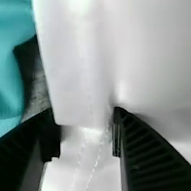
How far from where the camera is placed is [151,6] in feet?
0.321

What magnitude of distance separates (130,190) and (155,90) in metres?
0.042

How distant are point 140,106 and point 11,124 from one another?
49 mm

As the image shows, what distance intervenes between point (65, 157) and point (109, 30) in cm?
6.1

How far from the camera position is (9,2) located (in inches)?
3.66

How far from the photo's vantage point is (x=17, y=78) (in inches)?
4.46

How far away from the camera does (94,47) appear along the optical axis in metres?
0.106

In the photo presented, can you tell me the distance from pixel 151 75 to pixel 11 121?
55 millimetres

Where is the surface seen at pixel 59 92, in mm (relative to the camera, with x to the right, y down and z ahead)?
(-13, -1, 117)

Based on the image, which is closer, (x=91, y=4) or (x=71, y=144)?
(x=91, y=4)

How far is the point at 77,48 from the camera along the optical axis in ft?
0.347

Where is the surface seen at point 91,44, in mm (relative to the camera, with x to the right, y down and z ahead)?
(-1, -16, 105)

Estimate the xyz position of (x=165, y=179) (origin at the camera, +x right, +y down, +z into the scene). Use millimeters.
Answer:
(18, 22, 93)

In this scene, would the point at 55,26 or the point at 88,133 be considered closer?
the point at 55,26

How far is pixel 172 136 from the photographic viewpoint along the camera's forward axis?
0.431 ft

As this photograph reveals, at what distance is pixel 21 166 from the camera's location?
96 mm

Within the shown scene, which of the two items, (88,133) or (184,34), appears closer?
(184,34)

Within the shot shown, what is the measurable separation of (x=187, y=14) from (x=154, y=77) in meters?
0.025

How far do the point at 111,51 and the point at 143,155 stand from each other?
0.034 metres

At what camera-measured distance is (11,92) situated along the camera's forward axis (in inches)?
4.62

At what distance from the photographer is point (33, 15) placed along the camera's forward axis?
0.320 ft
